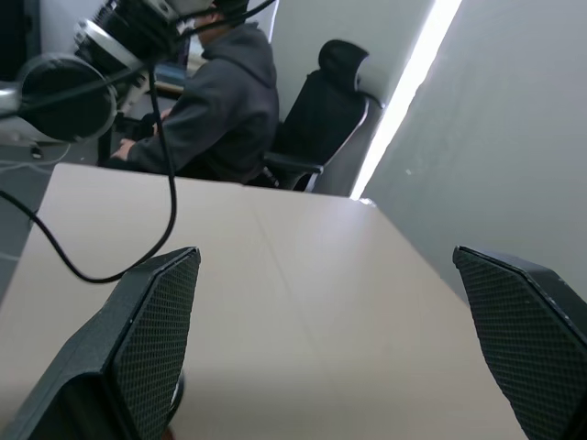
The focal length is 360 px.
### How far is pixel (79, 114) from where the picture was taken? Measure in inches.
10.9 inches

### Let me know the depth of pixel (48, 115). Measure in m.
0.268 meters

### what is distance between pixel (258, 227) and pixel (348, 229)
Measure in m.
0.237 meters

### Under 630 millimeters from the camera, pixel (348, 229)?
no

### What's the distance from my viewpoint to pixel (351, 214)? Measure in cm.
93.7 centimeters

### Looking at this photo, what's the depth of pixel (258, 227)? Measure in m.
0.750 meters

